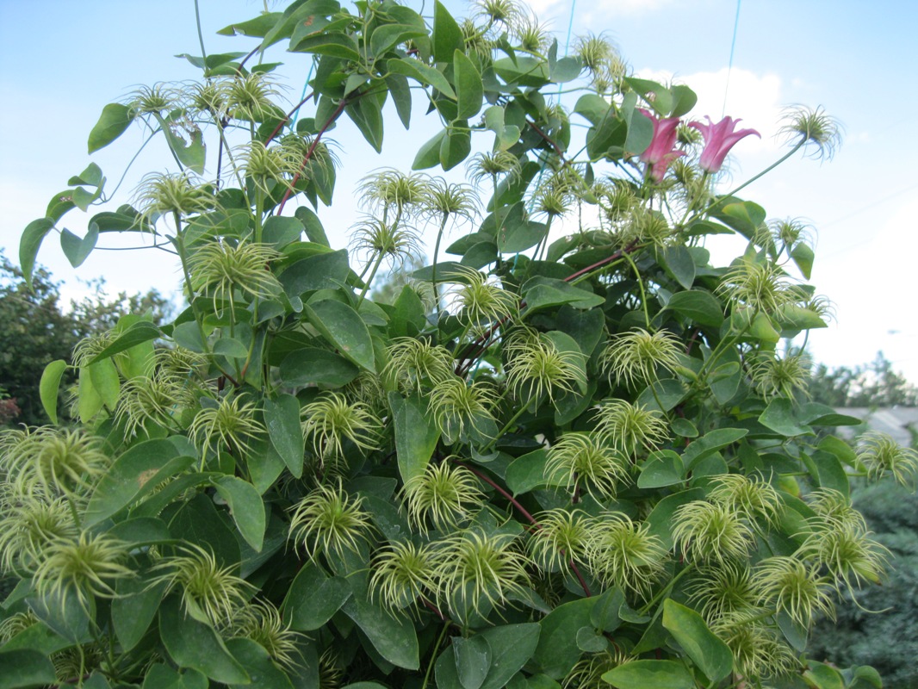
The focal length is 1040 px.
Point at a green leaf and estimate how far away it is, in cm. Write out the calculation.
Location: (134, 478)
Endpoints: (84, 517), (175, 448)
Size in pixels = √((175 − 84)² + (517 − 448)²) = 114 px
True size ≈ 6.6 cm
Depth = focal length × true size / size in pixels = 1040 × 6.6 / 114 = 60.2 cm
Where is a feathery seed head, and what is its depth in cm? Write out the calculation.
Location: (205, 586)
Endpoints: (166, 556), (237, 610)
Size in pixels = √((237 − 166)² + (610 − 556)²) = 89 px
True size ≈ 5.3 cm
Depth = focal length × true size / size in pixels = 1040 × 5.3 / 89 = 61.9 cm
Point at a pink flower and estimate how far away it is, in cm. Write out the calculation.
Location: (661, 145)
Endpoints: (658, 181), (663, 118)
Size in pixels = √((663 − 658)² + (181 − 118)²) = 63 px
True size ≈ 5.1 cm
Depth = focal length × true size / size in pixels = 1040 × 5.1 / 63 = 84.2 cm
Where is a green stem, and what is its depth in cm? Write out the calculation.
Location: (641, 288)
Endpoints: (626, 253), (649, 328)
Size in pixels = √((649 − 626)² + (328 − 253)²) = 78 px
True size ≈ 6.0 cm
Depth = focal length × true size / size in pixels = 1040 × 6.0 / 78 = 80.0 cm
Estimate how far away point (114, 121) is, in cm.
80.9
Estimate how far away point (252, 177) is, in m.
0.730
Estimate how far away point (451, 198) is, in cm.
76.8
